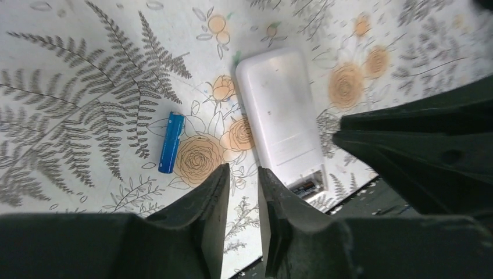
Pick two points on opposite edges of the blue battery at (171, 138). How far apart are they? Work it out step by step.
Real size ~ 4.3 cm
Edges: (165, 173), (177, 112)
Size in the image = sqrt((177 - 165)**2 + (173 - 112)**2) = 62 px
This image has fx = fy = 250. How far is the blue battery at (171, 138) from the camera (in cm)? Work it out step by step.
Distance from the camera = focal length * real size / size in the image = 250 * 4.3 / 62 = 17.3 cm
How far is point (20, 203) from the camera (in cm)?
15.2
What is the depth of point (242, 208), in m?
0.214
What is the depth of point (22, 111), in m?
0.143
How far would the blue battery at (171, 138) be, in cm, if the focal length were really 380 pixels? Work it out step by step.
Distance from the camera = focal length * real size / size in the image = 380 * 4.3 / 62 = 26.4 cm
